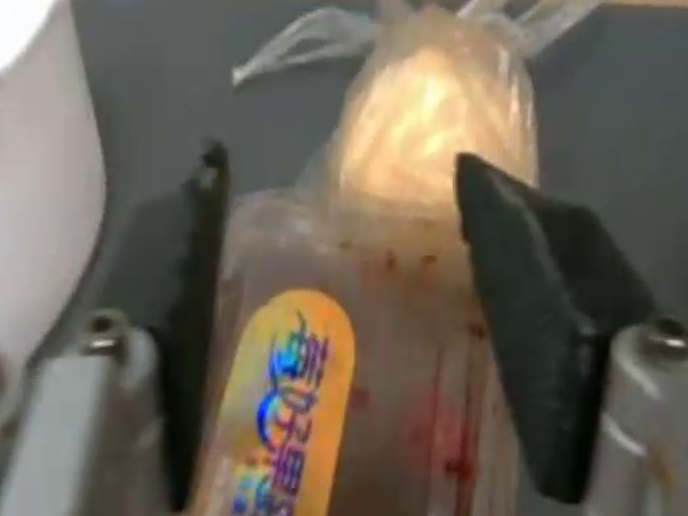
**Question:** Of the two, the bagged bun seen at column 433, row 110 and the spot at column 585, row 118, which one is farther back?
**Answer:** The spot at column 585, row 118 is the farther one.

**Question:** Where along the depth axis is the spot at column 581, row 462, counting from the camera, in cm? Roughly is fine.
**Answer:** Roughly 10 cm.

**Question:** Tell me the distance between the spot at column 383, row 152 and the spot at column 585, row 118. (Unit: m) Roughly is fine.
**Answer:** Just about 0.10 m.

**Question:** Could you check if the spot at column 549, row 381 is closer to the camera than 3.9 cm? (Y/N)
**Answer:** N

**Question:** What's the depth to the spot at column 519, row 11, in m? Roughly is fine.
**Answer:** Roughly 0.32 m from the viewpoint.

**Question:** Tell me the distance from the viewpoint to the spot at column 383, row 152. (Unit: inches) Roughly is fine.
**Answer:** Looks like 9 in.

